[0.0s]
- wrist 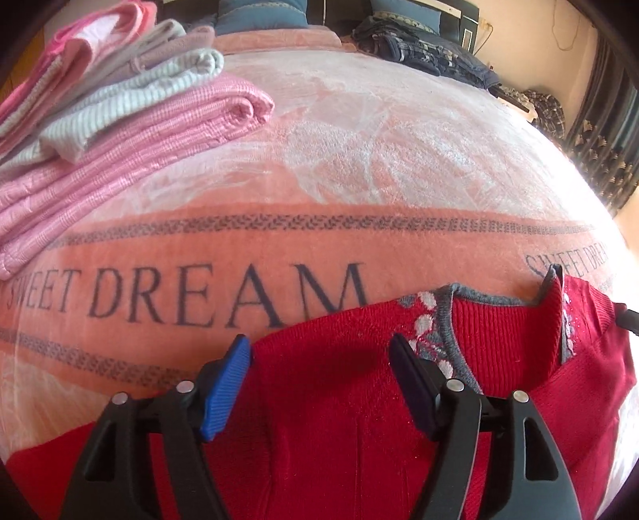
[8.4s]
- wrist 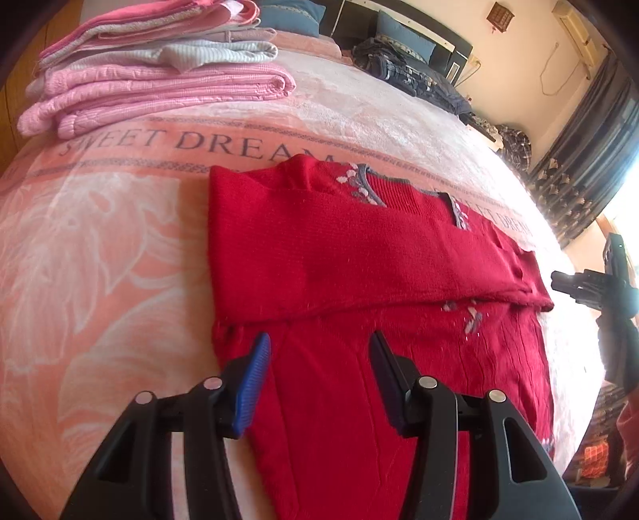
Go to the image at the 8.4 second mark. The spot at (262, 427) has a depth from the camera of 120 mm.
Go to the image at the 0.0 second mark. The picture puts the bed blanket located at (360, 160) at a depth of 217 mm.
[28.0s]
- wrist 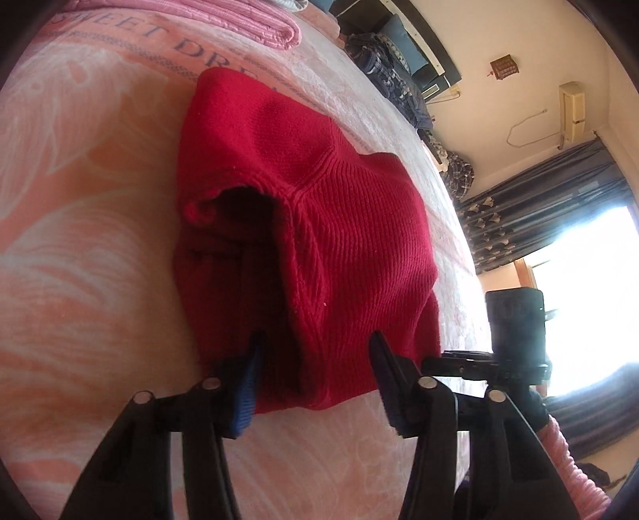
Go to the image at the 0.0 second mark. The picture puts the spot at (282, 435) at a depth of 99 mm.
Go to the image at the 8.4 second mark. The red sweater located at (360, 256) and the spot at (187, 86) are 350 mm apart.
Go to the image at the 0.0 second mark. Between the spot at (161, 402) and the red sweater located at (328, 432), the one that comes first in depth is the spot at (161, 402).
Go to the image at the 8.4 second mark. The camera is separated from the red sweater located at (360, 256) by 206 mm.
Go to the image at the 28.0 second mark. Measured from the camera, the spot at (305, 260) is 121 mm away.
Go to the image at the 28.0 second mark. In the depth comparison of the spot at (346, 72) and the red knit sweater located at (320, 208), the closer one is the red knit sweater located at (320, 208).
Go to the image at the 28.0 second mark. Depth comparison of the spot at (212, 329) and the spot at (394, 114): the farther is the spot at (394, 114).
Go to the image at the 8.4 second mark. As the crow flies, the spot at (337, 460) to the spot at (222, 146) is 320 mm.
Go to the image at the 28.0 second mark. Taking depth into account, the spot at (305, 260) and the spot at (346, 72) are 771 mm apart.
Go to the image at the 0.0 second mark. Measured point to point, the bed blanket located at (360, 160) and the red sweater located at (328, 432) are 221 mm apart.
